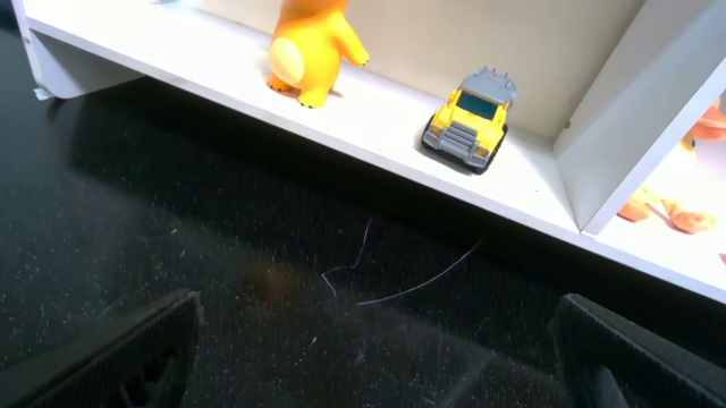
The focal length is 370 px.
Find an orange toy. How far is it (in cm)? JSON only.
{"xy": [315, 37], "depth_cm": 30.3}
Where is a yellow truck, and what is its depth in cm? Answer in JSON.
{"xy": [465, 132], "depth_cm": 29.1}
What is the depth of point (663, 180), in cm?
33.2
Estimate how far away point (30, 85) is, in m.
0.414
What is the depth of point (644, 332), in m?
0.074
